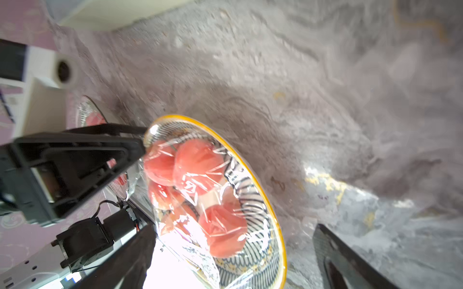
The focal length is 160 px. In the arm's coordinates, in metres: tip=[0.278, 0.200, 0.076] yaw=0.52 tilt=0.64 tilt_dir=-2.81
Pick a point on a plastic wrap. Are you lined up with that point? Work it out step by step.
Plastic wrap: at (217, 224)
Going straight down, the gripper lands at: (260, 200)
Offset right in the picture: about -0.031 m
Offset up in the picture: about -0.028 m
Picture right, in the arm's axes = (cos(yaw), sin(yaw)) = (cos(0.52), sin(0.52)) = (0.868, 0.497)
Picture up, in the arm's axes = (-sin(yaw), cos(yaw)) = (-0.497, 0.868)
Move = offset right * picture right + offset up * picture up = -0.031 * (0.868, 0.497) + (-0.028) * (-0.497, 0.868) = (-0.013, -0.040) m
New position = tip + move = (0.278, 0.200) + (-0.013, -0.040) = (0.265, 0.160) m
Distance to move = sqrt((-0.013)^2 + (-0.040)^2) = 0.042 m
Lined up (within 0.02 m)? 0.042 >= 0.02, so no
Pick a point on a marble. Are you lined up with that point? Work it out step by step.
Marble: at (327, 84)
Going straight down, the gripper lands at: (260, 200)
Offset right in the picture: about 0.027 m
Offset up in the picture: about 0.077 m
Picture right, in the arm's axes = (cos(yaw), sin(yaw)) = (cos(0.52), sin(0.52)) = (0.868, 0.497)
Picture up, in the arm's axes = (-sin(yaw), cos(yaw)) = (-0.497, 0.868)
Move = offset right * picture right + offset up * picture up = 0.027 * (0.868, 0.497) + 0.077 * (-0.497, 0.868) = (-0.015, 0.080) m
New position = tip + move = (0.278, 0.200) + (-0.015, 0.080) = (0.263, 0.280) m
Distance to move = sqrt((-0.015)^2 + 0.080^2) = 0.081 m
Lined up (within 0.02 m)? 0.081 >= 0.02, so no
